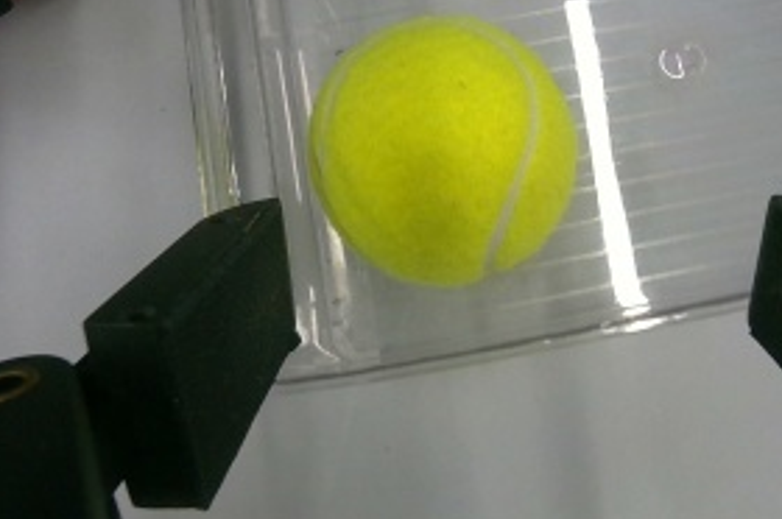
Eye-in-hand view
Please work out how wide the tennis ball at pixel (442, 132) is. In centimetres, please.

Approx. 6.2 cm.

